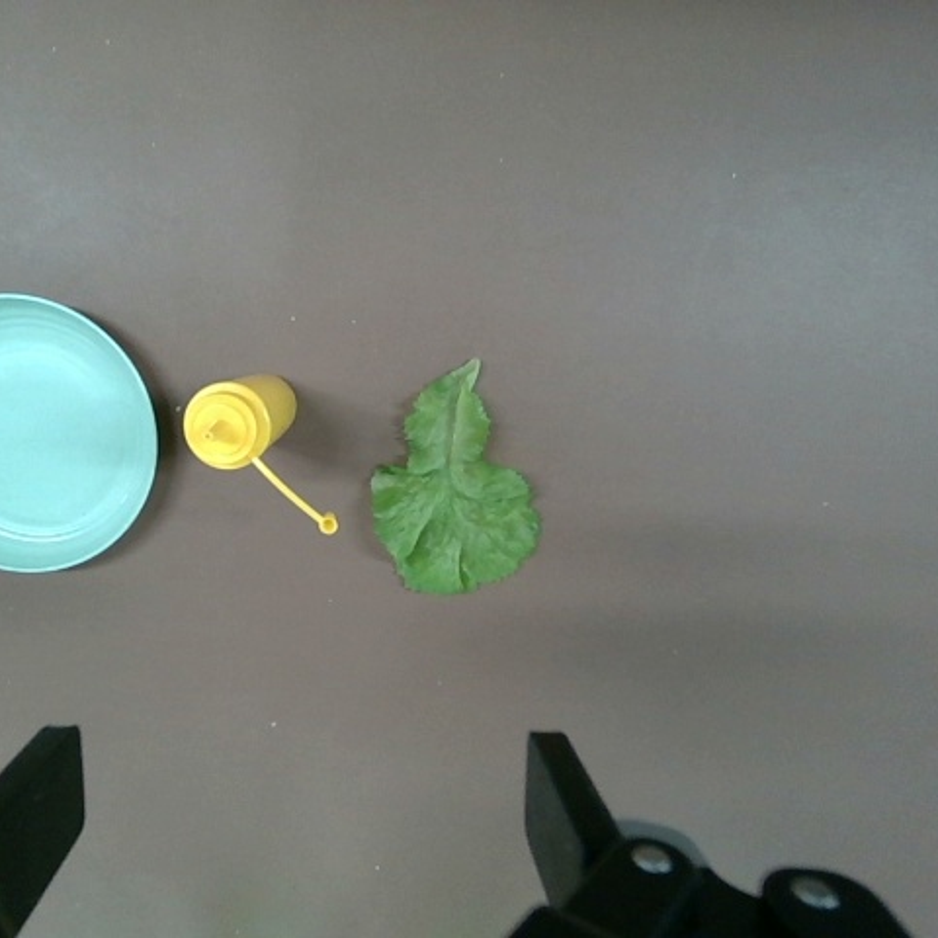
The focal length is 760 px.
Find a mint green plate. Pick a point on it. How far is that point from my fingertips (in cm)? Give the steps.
Where the fingertips would meet: at (312, 747), depth ≈ 16.4 cm
Mint green plate: at (16, 415), depth ≈ 54.8 cm
Forward = object depth - fingertip depth = 54.8 - 16.4 = 38.4 cm
Right of the fingertips ≈ -24.1 cm
Down from the fingertips ≈ -10.1 cm
Total distance = √(forward² + right² + down²) = √(38.4² + (-24.1)² + (-10.1)²) = 46.4 cm
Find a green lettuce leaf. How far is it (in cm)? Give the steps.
Location: (456, 516)
Opposite edges: (412, 407), (482, 583)
Size in pixels = √((482 - 412)² + (583 - 407)²) = 189 px
True size ≈ 14.1 cm
Depth = focal length × true size / size in pixels = 760 × 14.1 / 189 = 56.7 cm
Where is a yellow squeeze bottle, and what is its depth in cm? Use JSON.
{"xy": [233, 419], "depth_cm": 39.7}
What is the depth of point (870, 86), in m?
0.497
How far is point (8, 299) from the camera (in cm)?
51.7
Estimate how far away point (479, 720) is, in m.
0.588
